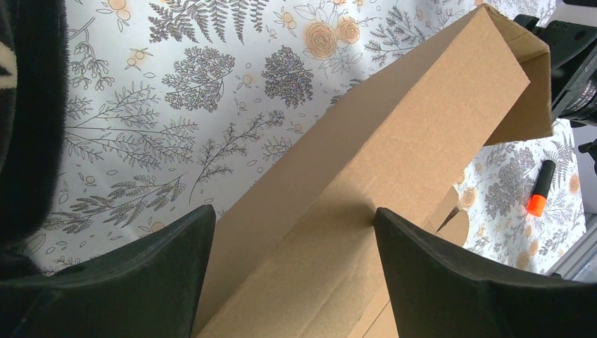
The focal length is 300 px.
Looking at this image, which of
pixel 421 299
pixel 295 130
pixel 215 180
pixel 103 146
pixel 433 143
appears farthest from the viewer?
pixel 295 130

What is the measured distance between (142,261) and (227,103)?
9.16 inches

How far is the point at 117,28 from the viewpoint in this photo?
249 mm

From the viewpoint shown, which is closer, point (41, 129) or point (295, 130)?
point (41, 129)

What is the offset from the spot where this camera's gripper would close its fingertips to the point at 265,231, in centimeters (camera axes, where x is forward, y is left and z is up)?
(0.8, 1.6, -1.2)

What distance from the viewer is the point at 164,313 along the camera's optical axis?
93mm

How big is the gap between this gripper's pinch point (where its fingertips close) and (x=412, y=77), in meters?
0.10

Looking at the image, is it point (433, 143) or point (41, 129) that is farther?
point (41, 129)

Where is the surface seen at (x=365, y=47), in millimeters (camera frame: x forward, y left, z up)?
(361, -79, 149)

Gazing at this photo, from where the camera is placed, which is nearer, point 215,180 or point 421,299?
point 421,299

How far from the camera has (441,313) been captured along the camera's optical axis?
0.08 metres

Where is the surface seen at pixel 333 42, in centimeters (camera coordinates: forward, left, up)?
(34.1, -3.8, 14.7)

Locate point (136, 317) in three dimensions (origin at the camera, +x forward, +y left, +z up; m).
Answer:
(0.077, 0.042, -0.037)

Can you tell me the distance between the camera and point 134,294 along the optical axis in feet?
0.25

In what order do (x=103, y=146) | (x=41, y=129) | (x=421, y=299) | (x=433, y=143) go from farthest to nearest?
(x=103, y=146) > (x=41, y=129) > (x=433, y=143) > (x=421, y=299)

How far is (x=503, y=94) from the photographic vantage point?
184mm

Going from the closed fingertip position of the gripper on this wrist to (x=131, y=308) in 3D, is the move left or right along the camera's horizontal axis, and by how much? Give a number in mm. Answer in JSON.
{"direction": "left", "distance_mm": 40}

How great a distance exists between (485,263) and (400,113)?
92 mm

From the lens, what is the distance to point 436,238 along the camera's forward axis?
0.329 ft

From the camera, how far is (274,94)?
0.31 m

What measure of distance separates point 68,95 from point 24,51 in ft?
0.13

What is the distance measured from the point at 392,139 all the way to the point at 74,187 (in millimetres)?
248

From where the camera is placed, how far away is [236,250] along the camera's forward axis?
165mm

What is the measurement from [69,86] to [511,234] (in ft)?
2.11

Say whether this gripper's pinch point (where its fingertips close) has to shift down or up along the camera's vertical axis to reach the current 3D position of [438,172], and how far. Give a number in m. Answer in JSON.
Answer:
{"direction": "up", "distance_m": 0.019}

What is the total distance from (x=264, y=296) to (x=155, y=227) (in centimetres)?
18.4

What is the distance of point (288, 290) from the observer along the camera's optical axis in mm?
132
